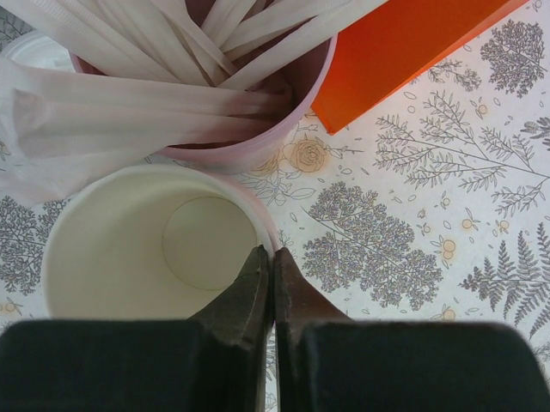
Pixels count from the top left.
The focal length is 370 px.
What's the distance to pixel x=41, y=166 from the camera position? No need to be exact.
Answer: It's 3 in away.
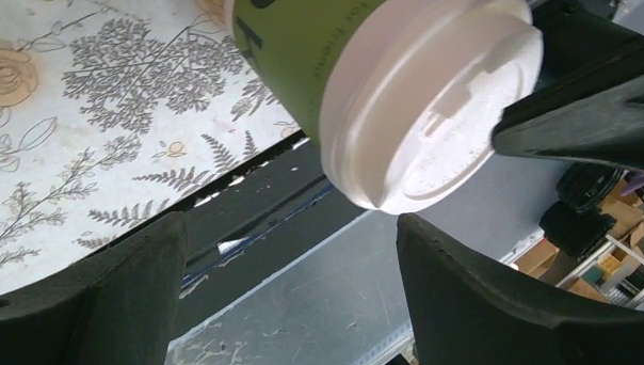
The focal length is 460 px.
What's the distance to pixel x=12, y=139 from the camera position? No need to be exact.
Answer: It's 7 in away.
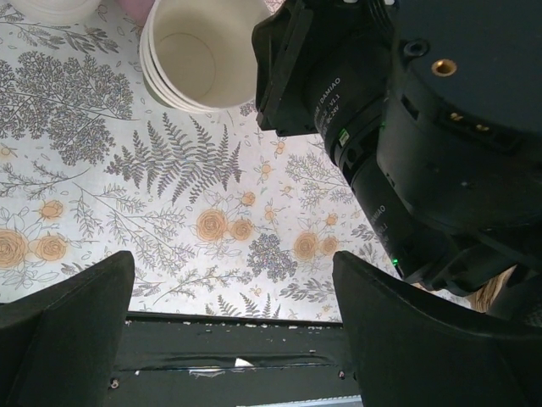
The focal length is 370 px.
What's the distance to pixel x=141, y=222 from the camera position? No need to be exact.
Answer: It's 15 in away.
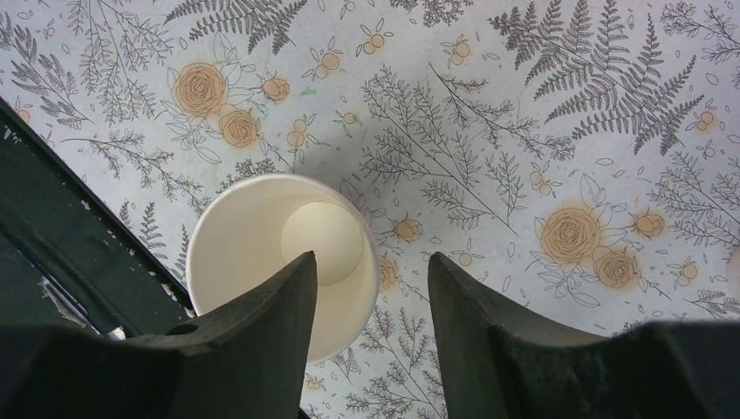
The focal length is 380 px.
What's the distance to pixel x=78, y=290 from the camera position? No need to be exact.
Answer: It's 11 in away.
